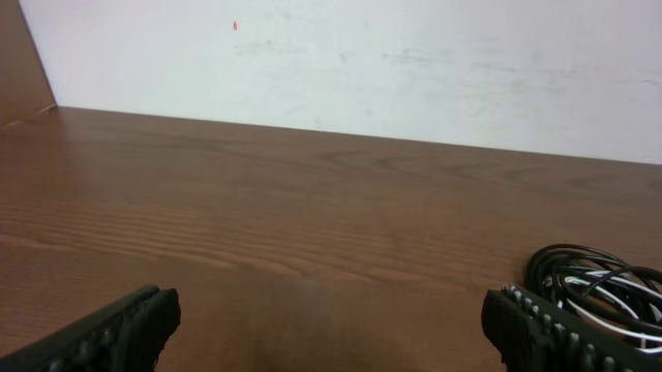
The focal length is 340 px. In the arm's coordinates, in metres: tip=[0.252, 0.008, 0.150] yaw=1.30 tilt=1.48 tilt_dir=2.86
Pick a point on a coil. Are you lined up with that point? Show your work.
Coil: at (594, 284)
Spot straight below the gripper: below the picture
Offset right in the picture ≈ 0.260 m
Offset up in the picture ≈ 0.155 m
Picture right, in the arm's axes = (cos(yaw), sin(yaw)) = (cos(1.30), sin(1.30)) = (0.267, 0.964)
Picture up, in the arm's axes = (-sin(yaw), cos(yaw)) = (-0.964, 0.267)
Move = offset right × picture right + offset up × picture up = 0.260 × (0.267, 0.964) + 0.155 × (-0.964, 0.267) = (-0.080, 0.292) m
Target = tip + move = (0.252, 0.008) + (-0.080, 0.292) = (0.172, 0.300) m
Length of the move = √((-0.080)² + 0.292²) = 0.303 m
Lined up (within 0.02 m)? 0.303 ≥ 0.02, so no
